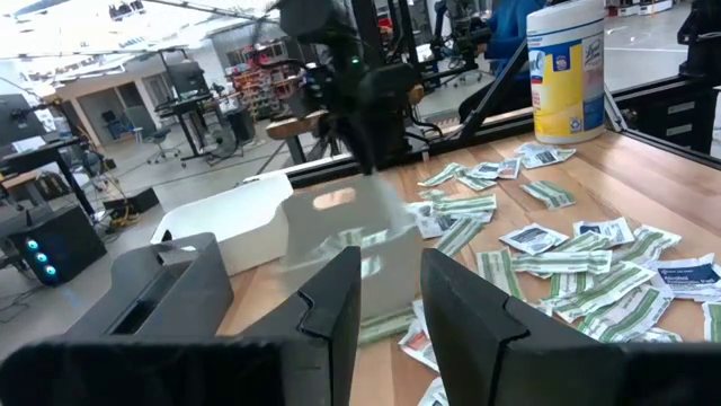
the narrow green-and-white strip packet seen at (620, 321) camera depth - 27.9 cm.
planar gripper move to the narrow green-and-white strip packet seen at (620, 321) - Right: 18.8 cm, down: 12.3 cm.
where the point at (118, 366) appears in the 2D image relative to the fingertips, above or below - Below.
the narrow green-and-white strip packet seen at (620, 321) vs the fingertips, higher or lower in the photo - Lower.
